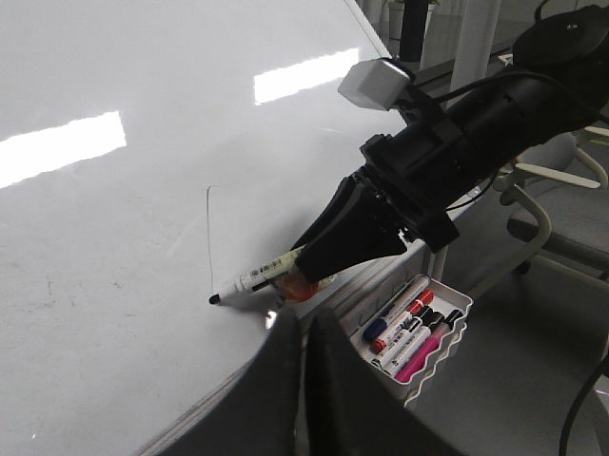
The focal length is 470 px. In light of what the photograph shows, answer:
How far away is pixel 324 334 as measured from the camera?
9.6 centimetres

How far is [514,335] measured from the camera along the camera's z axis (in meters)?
1.572

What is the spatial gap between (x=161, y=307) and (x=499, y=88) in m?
0.259

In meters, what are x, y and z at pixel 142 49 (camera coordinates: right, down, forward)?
(-0.129, -0.126, 0.375)

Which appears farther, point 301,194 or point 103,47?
point 301,194

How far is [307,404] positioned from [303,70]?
0.428 meters

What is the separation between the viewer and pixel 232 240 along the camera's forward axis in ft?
1.156

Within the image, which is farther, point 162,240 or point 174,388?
point 162,240

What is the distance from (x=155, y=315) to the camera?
297 millimetres

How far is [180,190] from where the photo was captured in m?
0.344

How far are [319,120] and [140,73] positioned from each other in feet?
0.578

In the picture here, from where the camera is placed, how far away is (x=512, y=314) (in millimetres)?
1658

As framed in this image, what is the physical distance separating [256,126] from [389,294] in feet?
1.053

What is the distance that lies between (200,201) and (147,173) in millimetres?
42

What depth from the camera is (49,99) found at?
0.315 metres

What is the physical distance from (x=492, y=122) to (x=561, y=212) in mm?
1222

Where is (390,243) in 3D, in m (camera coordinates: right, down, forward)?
(0.057, 0.023, 0.314)

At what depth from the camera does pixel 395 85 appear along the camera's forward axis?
0.276m

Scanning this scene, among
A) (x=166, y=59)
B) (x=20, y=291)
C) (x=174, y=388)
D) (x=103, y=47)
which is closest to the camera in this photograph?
(x=20, y=291)

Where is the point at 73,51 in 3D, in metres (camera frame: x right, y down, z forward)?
(-0.166, -0.113, 0.339)

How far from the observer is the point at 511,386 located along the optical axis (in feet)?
4.569

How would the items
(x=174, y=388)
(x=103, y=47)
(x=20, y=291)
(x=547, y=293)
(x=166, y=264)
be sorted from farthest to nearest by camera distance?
(x=547, y=293), (x=103, y=47), (x=166, y=264), (x=174, y=388), (x=20, y=291)

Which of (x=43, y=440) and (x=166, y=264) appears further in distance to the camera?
(x=166, y=264)
